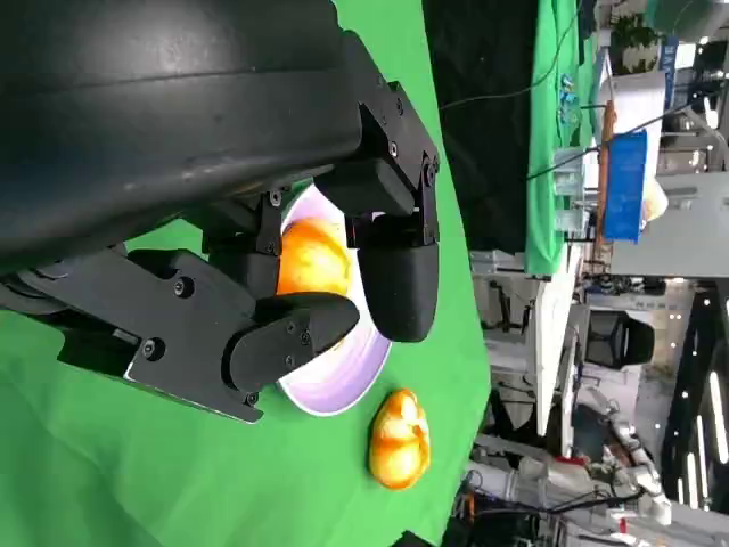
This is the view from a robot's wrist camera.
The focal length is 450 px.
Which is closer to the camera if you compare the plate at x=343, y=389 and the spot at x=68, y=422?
The spot at x=68, y=422
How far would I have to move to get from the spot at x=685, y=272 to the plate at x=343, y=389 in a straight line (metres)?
About 1.110 m
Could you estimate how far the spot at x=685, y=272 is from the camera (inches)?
About 44.6 in
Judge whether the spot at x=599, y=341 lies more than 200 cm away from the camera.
Yes
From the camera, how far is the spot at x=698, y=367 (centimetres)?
About 372.1 cm
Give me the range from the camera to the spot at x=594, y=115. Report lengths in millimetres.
About 1288 mm
